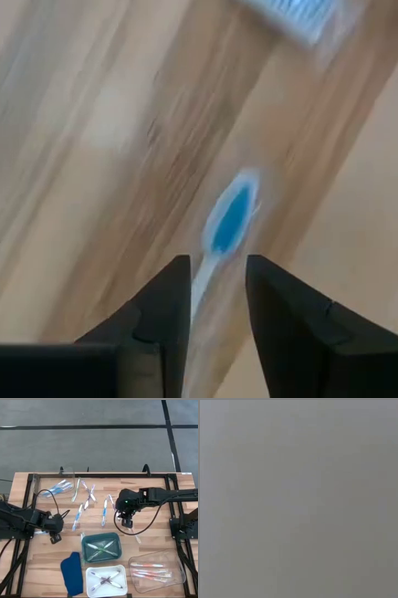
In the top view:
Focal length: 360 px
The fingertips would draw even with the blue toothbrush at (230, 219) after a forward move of 0.027 m.
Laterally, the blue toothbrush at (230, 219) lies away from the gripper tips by 0.004 m to the right.
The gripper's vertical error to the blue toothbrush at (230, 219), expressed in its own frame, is 0.004 m up.
